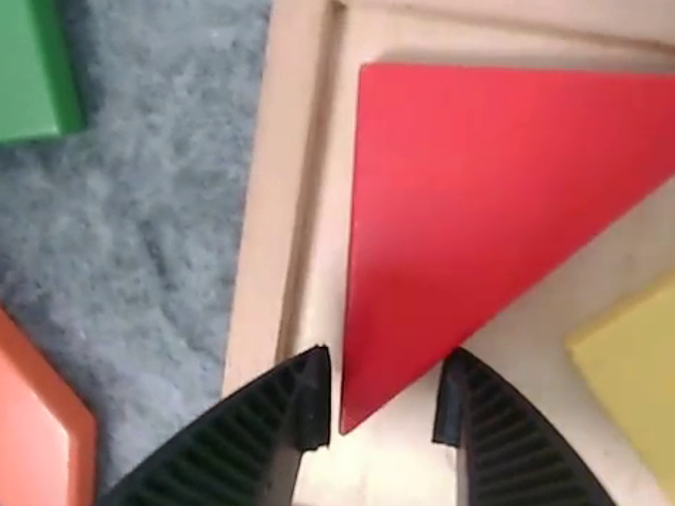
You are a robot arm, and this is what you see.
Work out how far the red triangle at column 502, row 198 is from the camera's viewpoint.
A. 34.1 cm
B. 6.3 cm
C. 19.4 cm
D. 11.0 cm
D
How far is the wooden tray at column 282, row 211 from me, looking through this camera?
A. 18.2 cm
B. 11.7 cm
B
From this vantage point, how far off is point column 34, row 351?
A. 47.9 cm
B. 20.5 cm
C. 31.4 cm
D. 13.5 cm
D
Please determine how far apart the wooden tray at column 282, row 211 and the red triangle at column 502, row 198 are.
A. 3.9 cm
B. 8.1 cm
A
